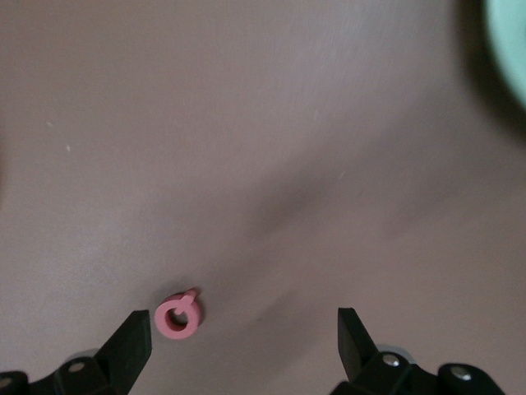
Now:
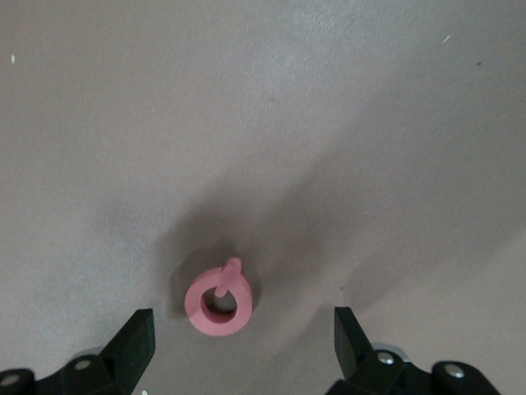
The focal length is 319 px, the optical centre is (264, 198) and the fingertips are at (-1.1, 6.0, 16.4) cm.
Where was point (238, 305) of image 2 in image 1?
[189, 321]
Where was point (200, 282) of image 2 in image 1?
[165, 303]
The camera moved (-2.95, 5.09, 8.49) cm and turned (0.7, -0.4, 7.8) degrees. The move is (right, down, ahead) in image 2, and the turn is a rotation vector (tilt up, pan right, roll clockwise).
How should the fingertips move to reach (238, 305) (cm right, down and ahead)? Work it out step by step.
Same point in image 1: (189, 321)
Lens distortion: small
With the camera's turn undone = (189, 321) rotated by (-0.7, 0.4, -7.8) degrees = (209, 334)
Shift in x = 209 - 238 = -29 px
Pixels from centre = 209 - 264 = -55 px
Depth = (focal length × move right - pixels from centre × move ahead) / shift = (319 × (-2.95) - (-55) × 8.49) / (-29) = (-941.05 - (-466.95)) / (-29) = -474.1 / (-29) = 16.3 cm
Right of the camera = (x - centre x) × depth / focal length = (238 - 264) × 16.3 / 319 = -1.3 cm
Down from the camera = (y - centre y) × depth / focal length = (305 - 198) × 16.3 / 319 = 5.5 cm
From the fingertips = (right, down, depth) - fingertips = (-1.3, 5.5, 16.3) - (-1.1, 6.0, 16.4) = (-0.2, -0.5, -0.1) cm
If I closed now, would that point be between the fingertips? yes
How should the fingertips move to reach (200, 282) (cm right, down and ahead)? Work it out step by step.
Same point in image 1: (165, 303)
Lens distortion: small
With the camera's turn undone = (165, 303) rotated by (-0.7, 0.4, -7.8) degrees = (182, 319)
Shift in y = 319 - 282 = 37 px
Pixels from centre = 319 - 198 = 121 px
Depth = (focal length × move down - pixels from centre × move ahead) / shift = (319 × 5.09 - 121 × 8.49) / 37 = (1623.71 - 1027.29) / 37 = 596.42 / 37 = 16.1 cm
Right of the camera = (x - centre x) × depth / focal length = (200 - 264) × 16.1 / 319 = -3.2 cm
Down from the camera = (y - centre y) × depth / focal length = (282 - 198) × 16.1 / 319 = 4.2 cm
From the fingertips = (right, down, depth) - fingertips = (-3.2, 4.2, 16.1) - (-1.1, 6.0, 16.4) = (-2.1, -1.8, -0.3) cm
If I closed now, would that point be between the fingertips? no
